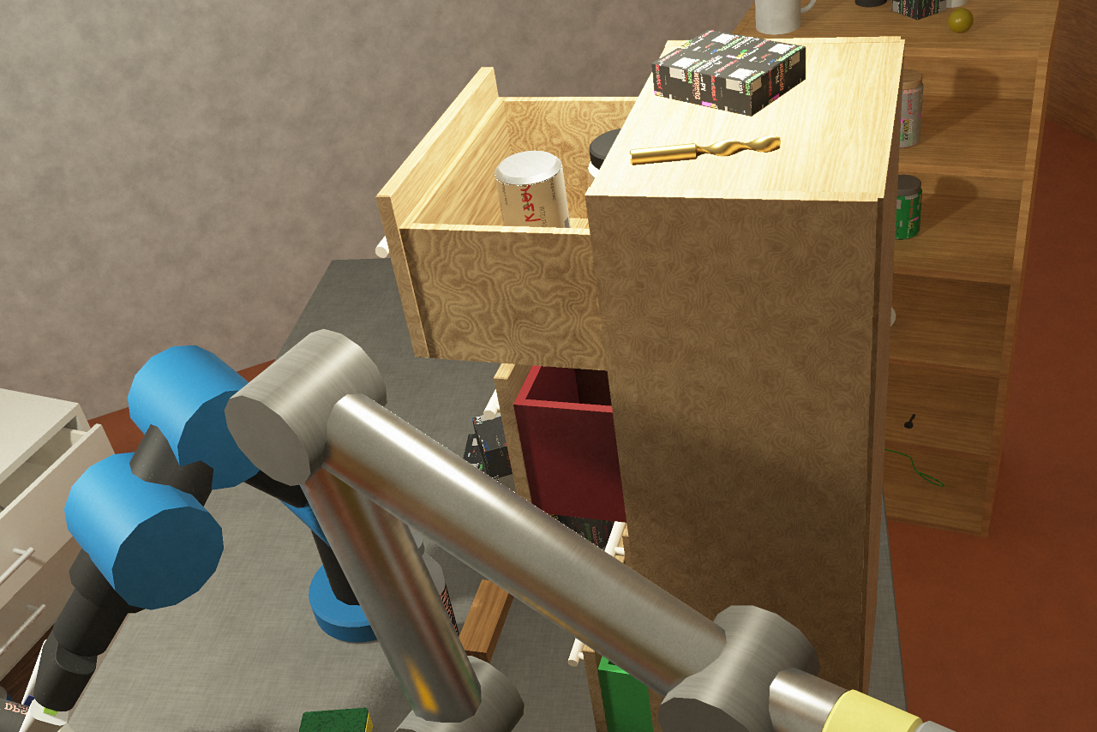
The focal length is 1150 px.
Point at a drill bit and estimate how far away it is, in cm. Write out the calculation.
Location: (697, 151)
Edges: (629, 157), (780, 142)
Span in pixels = sqrt((780 - 629)^2 + (157 - 142)^2) = 152 px
Real span ≈ 10.4 cm
Depth = focal length * real span / span in pixels = 1150 * 10.4 / 152 = 78.7 cm
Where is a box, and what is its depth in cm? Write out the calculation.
Location: (729, 72)
Edges: (656, 60), (797, 84)
Span in pixels = sqrt((797 - 656)^2 + (84 - 60)^2) = 143 px
Real span ≈ 10.8 cm
Depth = focal length * real span / span in pixels = 1150 * 10.8 / 143 = 86.9 cm
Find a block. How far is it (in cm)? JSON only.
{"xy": [485, 621], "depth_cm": 134.6}
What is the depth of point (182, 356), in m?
1.162
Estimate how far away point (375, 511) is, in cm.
90.6
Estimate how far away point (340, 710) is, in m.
1.258
